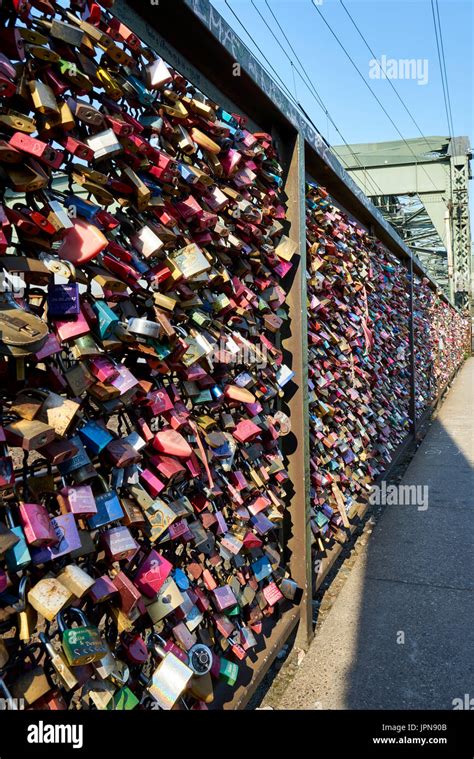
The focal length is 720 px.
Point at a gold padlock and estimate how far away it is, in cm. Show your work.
Pixel: (49, 597)
Opposite edges: (31, 604), (69, 590)
Apparent size = sqrt((69 - 31)**2 + (604 - 590)**2) = 40 px
Actual size ~ 3.5 cm
Distance = focal length * actual size / apparent size = 720 * 3.5 / 40 = 63.0 cm
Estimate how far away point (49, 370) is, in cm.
65.4
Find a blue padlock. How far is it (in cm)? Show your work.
Pixel: (105, 507)
Opposite edges: (102, 526), (103, 478)
Apparent size = sqrt((103 - 102)**2 + (526 - 478)**2) = 48 px
Actual size ~ 4.7 cm
Distance = focal length * actual size / apparent size = 720 * 4.7 / 48 = 70.5 cm
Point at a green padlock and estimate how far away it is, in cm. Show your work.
Pixel: (80, 639)
Opposite edges: (64, 610), (93, 661)
Apparent size = sqrt((93 - 64)**2 + (661 - 610)**2) = 59 px
Actual size ~ 5.3 cm
Distance = focal length * actual size / apparent size = 720 * 5.3 / 59 = 64.7 cm
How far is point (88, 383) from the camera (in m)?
0.681
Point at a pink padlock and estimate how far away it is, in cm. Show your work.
Pixel: (82, 242)
Opposite edges: (60, 257), (99, 230)
Apparent size = sqrt((99 - 60)**2 + (257 - 230)**2) = 47 px
Actual size ~ 4.4 cm
Distance = focal length * actual size / apparent size = 720 * 4.4 / 47 = 67.4 cm
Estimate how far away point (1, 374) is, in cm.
61.9
